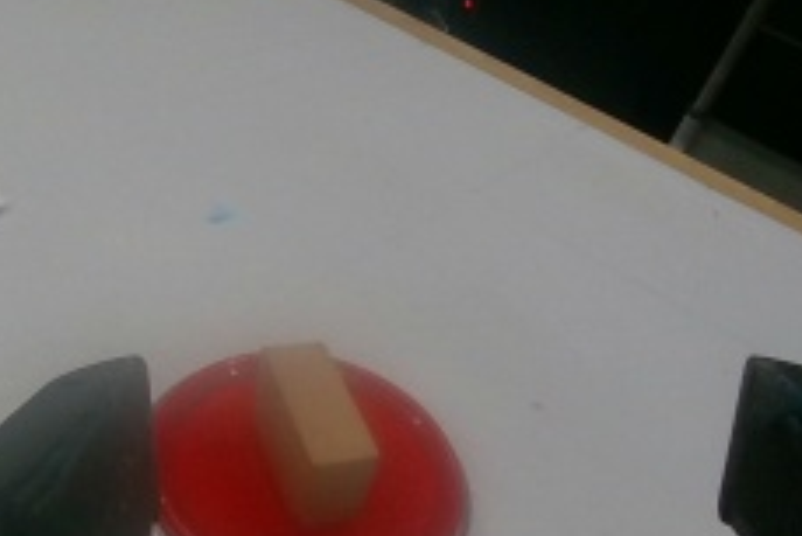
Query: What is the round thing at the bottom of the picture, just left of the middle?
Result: It looks like a shiny red dish or lid.
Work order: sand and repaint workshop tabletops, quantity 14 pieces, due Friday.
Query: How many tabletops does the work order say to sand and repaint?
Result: The work order calls for 14 pieces.
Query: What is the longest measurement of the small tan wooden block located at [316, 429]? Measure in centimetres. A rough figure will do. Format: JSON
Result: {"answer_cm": 4}
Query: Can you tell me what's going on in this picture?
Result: Two dark gripper fingers hover over a white tabletop, with a tan block resting on a round red object near the left finger.
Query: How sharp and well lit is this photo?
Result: Rather blurry and dimly lit.
